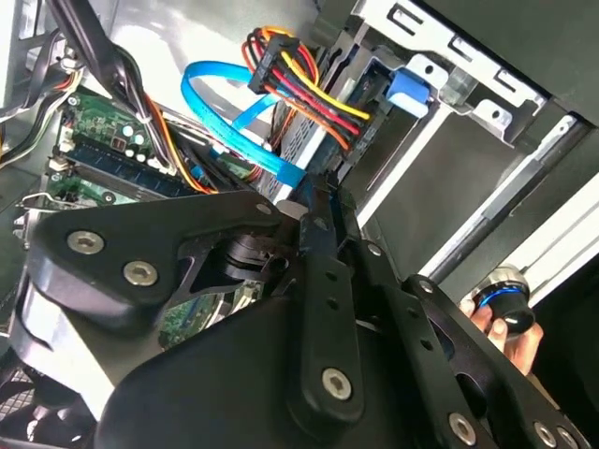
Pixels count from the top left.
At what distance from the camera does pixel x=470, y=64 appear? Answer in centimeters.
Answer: 13.1 centimeters
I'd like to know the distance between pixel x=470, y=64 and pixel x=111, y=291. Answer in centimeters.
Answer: 13.4 centimeters
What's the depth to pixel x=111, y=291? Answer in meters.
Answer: 0.063 meters
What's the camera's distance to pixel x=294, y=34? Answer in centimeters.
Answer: 27.8 centimeters
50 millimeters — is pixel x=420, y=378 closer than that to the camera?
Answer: no
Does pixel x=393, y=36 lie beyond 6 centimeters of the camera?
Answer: yes
